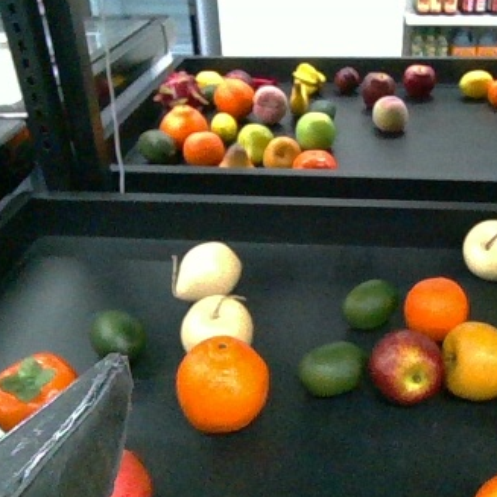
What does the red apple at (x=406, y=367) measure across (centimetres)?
8.3 centimetres.
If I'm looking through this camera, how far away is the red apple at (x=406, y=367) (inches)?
26.2 inches.
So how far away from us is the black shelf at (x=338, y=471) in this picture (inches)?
24.0 inches.
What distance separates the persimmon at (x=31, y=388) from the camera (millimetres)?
610 millimetres.
